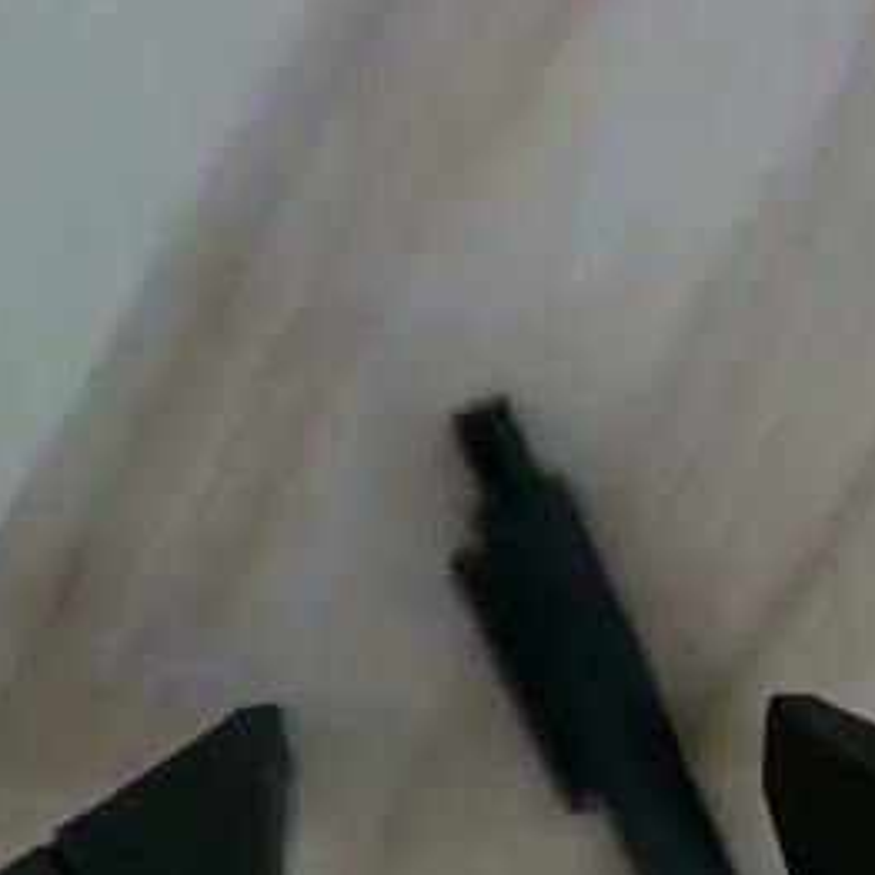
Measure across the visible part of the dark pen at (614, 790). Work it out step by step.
Physical size ≈ 1.2 cm
Endpoints: (572, 809), (682, 760)
Size in pixels = √((682 - 572)² + (809 - 760)²) = 120 px
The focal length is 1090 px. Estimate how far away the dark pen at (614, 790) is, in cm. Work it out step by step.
Depth = focal length · physical size / size in pixels = 1090 · 1.2 / 120 = 10.9 cm
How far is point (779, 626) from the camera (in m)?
0.115
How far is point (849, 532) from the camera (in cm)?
11.4
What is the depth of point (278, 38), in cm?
10.1
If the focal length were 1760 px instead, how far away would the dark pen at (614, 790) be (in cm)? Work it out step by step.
Depth = focal length · physical size / size in pixels = 1760 · 1.2 / 120 = 17.6 cm
